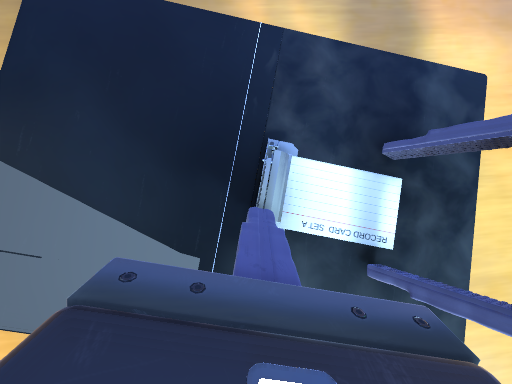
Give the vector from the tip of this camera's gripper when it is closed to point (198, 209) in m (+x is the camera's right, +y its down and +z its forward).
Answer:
(-0.060, -0.008, 0.027)

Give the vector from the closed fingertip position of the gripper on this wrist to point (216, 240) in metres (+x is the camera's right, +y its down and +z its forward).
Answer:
(-0.042, 0.023, 0.026)

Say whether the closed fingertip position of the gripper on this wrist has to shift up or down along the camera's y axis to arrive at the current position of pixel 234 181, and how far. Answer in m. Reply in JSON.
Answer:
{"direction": "up", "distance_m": 0.036}

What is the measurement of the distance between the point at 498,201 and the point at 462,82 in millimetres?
140

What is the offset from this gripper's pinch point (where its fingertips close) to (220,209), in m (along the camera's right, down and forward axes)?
(-0.038, -0.008, 0.028)

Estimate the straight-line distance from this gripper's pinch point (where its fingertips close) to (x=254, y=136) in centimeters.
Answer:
9.1

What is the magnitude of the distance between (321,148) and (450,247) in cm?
17.4

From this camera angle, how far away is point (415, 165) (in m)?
0.230

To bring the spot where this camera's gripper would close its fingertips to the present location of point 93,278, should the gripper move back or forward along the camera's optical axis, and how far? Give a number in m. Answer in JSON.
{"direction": "back", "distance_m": 0.125}

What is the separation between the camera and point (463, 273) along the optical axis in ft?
0.735

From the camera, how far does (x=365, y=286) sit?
0.708ft

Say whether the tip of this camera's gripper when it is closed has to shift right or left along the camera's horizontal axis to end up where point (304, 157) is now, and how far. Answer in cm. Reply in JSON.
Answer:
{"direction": "right", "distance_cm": 4.9}

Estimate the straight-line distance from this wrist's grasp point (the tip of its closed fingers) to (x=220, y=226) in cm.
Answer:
4.8

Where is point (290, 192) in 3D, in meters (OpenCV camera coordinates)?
(0.036, 0.001, 0.217)

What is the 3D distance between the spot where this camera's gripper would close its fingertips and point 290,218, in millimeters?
45

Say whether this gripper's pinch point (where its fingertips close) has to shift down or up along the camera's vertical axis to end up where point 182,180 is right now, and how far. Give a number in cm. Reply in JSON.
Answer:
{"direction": "up", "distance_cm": 3.7}

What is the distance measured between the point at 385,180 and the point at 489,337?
7.76 inches

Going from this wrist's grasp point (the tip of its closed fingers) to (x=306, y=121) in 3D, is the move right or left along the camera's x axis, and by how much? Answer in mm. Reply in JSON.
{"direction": "right", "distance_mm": 51}

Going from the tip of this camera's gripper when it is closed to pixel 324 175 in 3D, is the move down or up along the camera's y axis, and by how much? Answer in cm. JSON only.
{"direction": "up", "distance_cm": 4.3}

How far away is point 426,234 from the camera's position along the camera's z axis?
22.5cm
